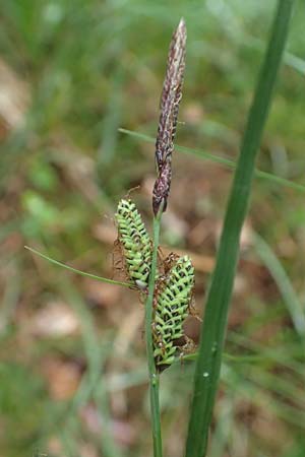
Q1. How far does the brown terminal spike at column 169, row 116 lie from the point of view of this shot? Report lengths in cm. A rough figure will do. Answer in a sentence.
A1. The camera is separated from the brown terminal spike at column 169, row 116 by 16 cm.

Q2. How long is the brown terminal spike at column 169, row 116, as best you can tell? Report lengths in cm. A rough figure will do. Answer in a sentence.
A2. In real life, the brown terminal spike at column 169, row 116 is about 3 cm long.

